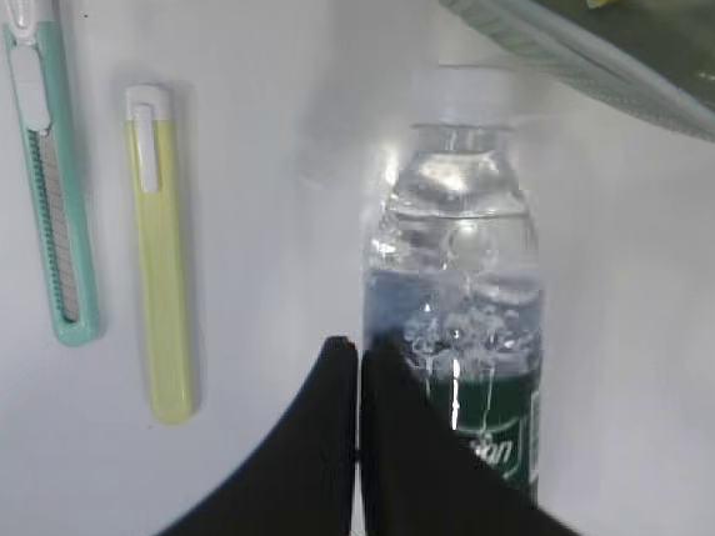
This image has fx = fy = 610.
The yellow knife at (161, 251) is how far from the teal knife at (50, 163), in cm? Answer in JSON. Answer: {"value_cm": 4.8}
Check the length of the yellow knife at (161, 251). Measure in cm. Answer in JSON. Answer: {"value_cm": 12.7}
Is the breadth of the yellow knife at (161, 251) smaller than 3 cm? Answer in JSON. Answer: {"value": true}
